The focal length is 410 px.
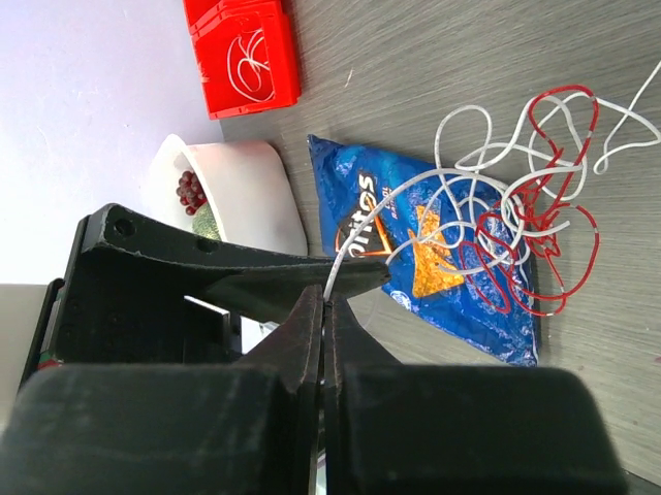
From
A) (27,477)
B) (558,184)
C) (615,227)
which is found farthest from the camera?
(558,184)

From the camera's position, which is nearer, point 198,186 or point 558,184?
point 558,184

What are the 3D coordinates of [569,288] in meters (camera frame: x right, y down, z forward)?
(0.190, 0.033, 0.320)

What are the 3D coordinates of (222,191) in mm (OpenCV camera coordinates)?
(-149, -76, 550)

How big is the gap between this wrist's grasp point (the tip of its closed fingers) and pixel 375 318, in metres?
0.426

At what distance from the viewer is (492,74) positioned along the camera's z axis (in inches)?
12.54

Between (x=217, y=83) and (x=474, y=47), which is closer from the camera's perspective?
(x=474, y=47)

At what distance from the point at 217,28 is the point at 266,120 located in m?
0.152

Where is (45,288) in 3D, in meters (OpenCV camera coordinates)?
(-0.108, 0.015, 0.150)

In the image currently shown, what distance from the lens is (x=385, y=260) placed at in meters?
0.446

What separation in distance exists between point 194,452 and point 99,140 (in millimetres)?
870

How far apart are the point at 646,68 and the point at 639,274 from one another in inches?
5.26

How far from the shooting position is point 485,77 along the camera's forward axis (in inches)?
12.73

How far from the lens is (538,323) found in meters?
0.344

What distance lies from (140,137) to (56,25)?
0.728ft

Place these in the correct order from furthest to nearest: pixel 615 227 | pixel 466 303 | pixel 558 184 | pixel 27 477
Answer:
pixel 466 303 > pixel 558 184 > pixel 615 227 > pixel 27 477

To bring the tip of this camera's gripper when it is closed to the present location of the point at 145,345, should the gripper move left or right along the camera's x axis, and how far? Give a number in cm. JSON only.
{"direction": "left", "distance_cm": 7.0}

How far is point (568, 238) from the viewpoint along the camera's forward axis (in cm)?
30.9

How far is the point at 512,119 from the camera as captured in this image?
12.43 inches

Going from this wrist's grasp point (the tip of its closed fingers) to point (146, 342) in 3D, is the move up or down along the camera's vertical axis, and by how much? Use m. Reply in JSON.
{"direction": "down", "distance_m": 0.020}

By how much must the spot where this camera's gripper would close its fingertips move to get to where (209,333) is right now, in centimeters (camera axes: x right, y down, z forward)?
(-5.4, 2.2, 3.7)

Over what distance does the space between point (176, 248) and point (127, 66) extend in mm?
770

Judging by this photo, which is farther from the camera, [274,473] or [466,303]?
[466,303]

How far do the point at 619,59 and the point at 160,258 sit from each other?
0.949 feet

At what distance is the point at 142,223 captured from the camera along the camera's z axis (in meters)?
0.159

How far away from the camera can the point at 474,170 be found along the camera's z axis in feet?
1.159

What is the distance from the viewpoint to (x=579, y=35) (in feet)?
0.860
